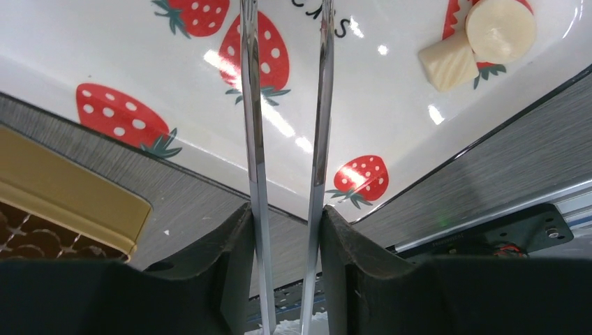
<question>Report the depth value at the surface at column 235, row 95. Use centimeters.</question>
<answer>~21.2 centimeters</answer>
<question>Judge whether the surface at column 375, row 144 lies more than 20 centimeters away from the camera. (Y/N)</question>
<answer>Y</answer>
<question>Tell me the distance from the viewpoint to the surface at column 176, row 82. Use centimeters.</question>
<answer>~20.6 centimeters</answer>
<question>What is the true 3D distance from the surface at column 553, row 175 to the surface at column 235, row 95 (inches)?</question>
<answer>~10.7 inches</answer>
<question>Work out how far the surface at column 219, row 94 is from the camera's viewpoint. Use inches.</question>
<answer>~8.3 inches</answer>
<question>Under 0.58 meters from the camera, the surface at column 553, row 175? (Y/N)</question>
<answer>Y</answer>
